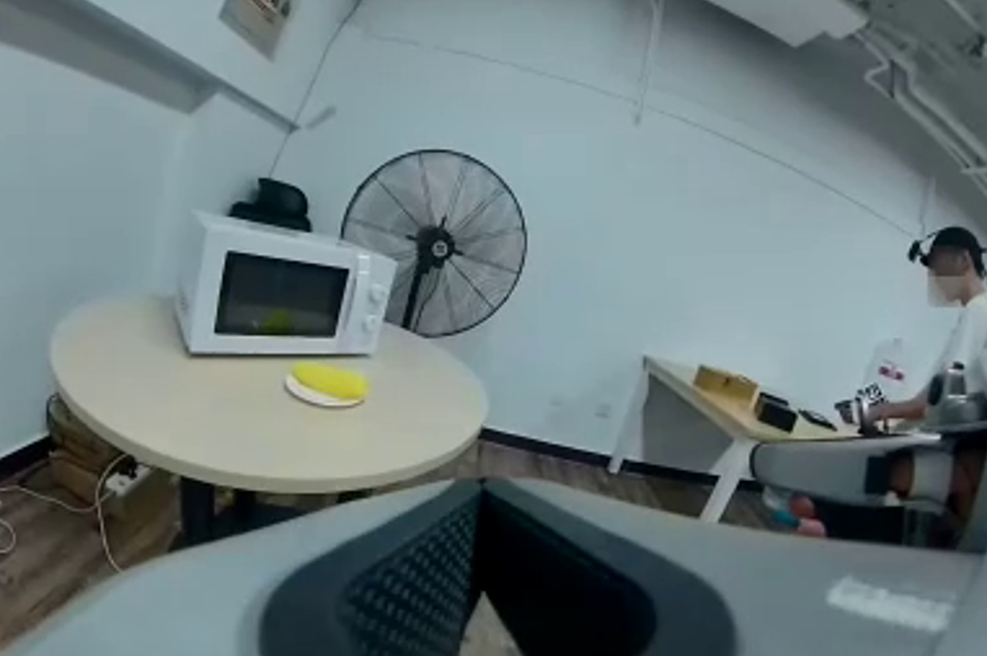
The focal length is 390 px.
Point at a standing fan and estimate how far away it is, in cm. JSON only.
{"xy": [456, 249], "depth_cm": 165.8}
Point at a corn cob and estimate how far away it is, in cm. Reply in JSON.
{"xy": [326, 378], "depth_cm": 71.6}
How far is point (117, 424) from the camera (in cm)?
40.3
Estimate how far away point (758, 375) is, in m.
2.146
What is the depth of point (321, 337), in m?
0.858
